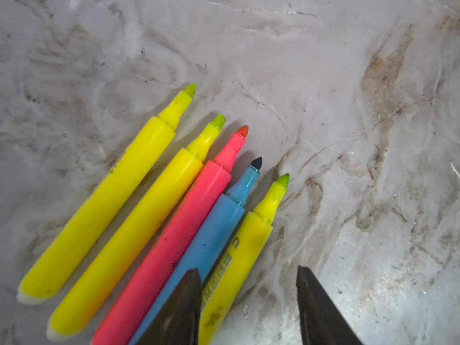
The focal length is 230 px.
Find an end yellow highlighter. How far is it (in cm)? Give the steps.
Pixel: (257, 232)
Endpoints: (226, 250), (253, 264)
Size in the image = √((253 - 226)² + (264 - 250)²) = 30 px
Physical size ≈ 1.4 cm
Depth = focal length × physical size / size in the image = 230 × 1.4 / 30 = 10.7 cm
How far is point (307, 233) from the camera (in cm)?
12.6
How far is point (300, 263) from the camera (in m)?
0.12
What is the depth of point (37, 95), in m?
0.13
